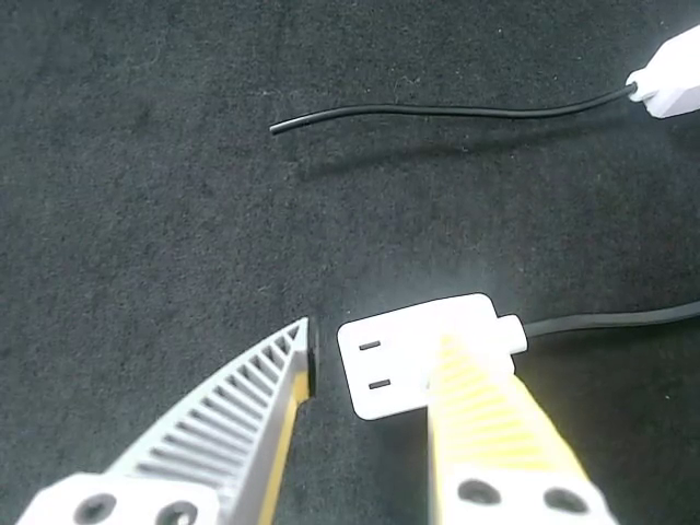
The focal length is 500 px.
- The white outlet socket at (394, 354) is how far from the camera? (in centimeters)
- 13.5cm.
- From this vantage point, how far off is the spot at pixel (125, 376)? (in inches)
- 6.8in from the camera.
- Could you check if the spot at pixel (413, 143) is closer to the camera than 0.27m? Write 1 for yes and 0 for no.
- 1
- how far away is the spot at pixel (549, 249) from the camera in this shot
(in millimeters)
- Depth: 172mm.
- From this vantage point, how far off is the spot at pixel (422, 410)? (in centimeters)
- Estimated at 15.8cm.
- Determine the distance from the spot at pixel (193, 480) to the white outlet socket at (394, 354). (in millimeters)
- Just about 67mm.
